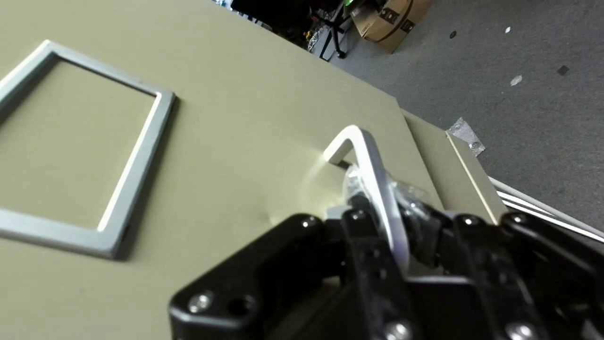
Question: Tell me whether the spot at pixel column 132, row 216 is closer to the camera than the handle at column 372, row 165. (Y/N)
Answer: Y.

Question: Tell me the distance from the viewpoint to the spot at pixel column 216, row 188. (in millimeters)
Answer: Approx. 149 mm.

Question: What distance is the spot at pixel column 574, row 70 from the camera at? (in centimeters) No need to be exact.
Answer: Approx. 123 cm.

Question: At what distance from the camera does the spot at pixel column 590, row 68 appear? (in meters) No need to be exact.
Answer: Approx. 1.18 m.

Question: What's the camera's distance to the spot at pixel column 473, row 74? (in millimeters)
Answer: Approx. 1639 mm.

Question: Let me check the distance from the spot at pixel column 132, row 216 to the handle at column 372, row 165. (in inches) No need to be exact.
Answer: Approx. 4 in.

